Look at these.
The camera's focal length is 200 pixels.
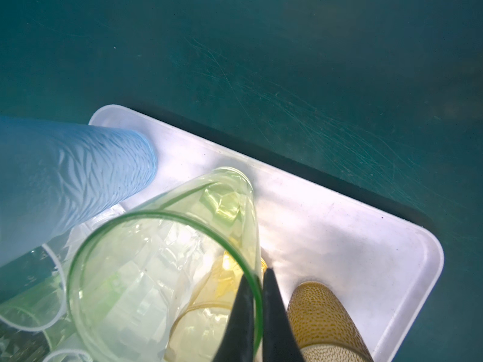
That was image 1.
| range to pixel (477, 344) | 21.0 cm. |
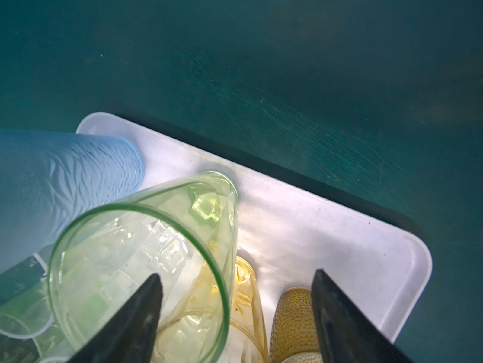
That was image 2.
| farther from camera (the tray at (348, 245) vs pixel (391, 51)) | The tray at (348, 245). |
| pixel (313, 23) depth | 18.1 cm. |
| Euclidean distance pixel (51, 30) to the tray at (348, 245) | 38.4 cm. |
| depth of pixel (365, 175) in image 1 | 19.5 cm. |
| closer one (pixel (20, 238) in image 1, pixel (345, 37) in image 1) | Pixel (20, 238) in image 1. |
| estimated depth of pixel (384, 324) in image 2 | 23.0 cm. |
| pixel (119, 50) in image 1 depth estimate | 21.6 cm. |
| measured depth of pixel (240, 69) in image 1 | 19.6 cm. |
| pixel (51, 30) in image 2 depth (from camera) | 20.4 cm. |
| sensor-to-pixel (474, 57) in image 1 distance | 15.9 cm. |
